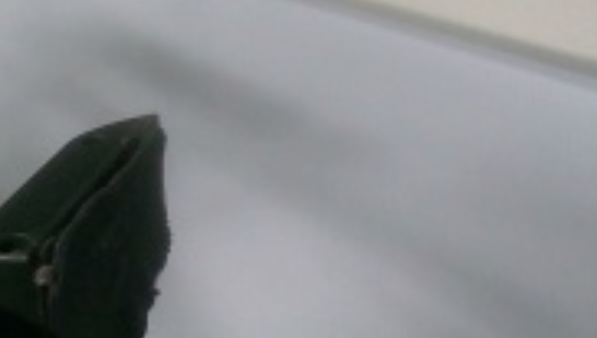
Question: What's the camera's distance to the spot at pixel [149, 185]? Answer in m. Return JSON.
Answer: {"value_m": 0.082}

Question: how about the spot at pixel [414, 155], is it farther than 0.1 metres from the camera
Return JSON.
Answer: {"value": true}

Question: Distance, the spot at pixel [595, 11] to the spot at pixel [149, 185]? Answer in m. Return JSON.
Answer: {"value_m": 0.205}

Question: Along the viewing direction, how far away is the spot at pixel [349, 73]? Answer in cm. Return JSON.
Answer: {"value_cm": 29.4}

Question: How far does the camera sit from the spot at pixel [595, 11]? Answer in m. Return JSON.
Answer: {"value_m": 0.239}

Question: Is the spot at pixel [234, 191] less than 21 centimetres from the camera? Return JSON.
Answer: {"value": false}

